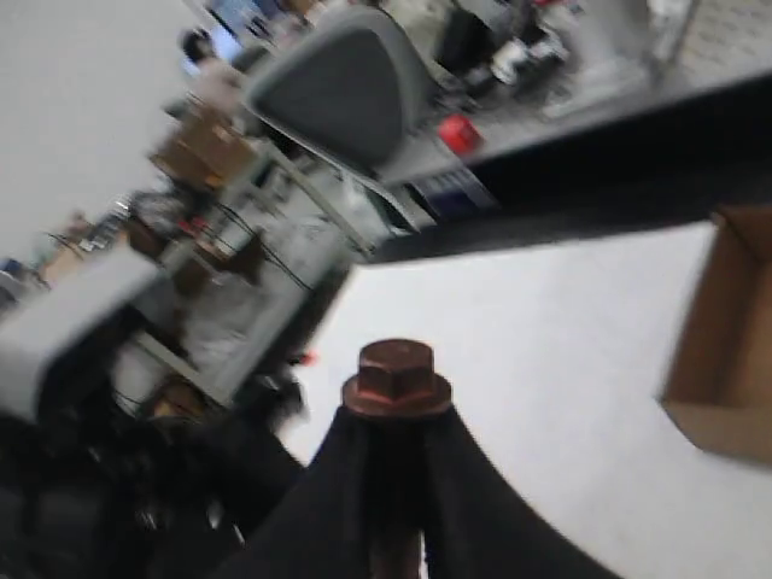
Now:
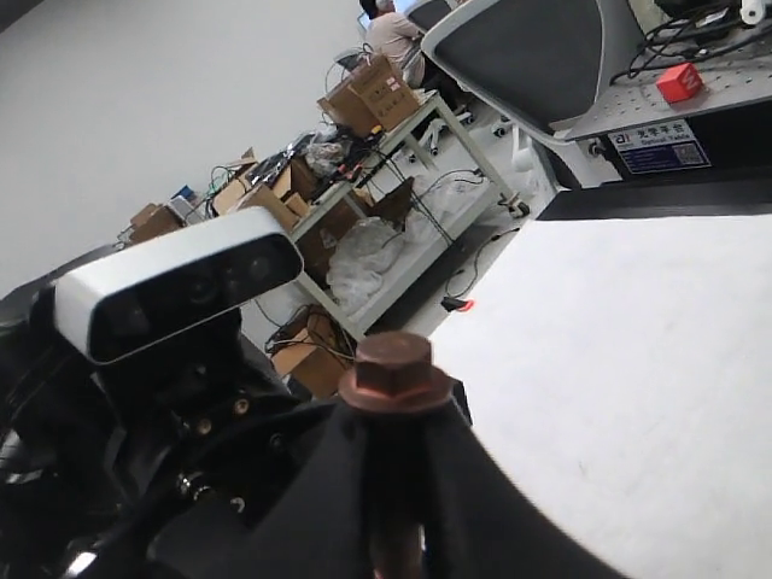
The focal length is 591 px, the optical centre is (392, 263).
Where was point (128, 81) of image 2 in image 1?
out of view
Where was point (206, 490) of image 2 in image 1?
moved
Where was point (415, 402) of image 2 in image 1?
on the gripper
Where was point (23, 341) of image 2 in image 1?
moved
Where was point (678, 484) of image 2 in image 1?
hidden
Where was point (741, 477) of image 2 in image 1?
hidden
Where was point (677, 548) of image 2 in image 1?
hidden
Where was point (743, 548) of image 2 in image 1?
hidden
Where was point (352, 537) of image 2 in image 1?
on the gripper
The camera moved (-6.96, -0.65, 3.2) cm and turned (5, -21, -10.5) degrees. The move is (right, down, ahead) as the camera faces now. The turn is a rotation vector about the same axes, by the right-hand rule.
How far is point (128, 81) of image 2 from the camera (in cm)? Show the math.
Match in image 1: out of view, so can't triangulate
Estimated depth ≈ 324.4 cm
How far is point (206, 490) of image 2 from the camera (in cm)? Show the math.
Match in image 1: it moved, so can't triangulate
Estimated depth ≈ 19.2 cm
